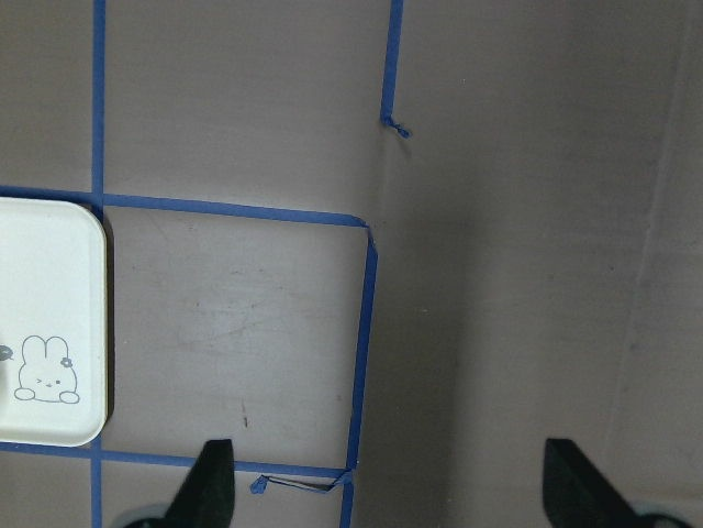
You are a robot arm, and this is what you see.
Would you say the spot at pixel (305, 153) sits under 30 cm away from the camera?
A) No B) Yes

A

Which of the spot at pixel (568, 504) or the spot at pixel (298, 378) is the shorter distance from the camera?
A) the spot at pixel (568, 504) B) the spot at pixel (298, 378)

A

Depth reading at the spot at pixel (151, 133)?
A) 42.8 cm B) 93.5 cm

A

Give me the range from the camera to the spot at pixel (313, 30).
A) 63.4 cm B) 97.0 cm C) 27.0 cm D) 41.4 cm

D

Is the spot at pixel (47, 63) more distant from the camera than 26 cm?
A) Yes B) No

A

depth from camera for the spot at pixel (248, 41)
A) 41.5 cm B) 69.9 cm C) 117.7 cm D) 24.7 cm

A

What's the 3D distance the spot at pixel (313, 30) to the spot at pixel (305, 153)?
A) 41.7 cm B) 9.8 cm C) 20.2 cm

B

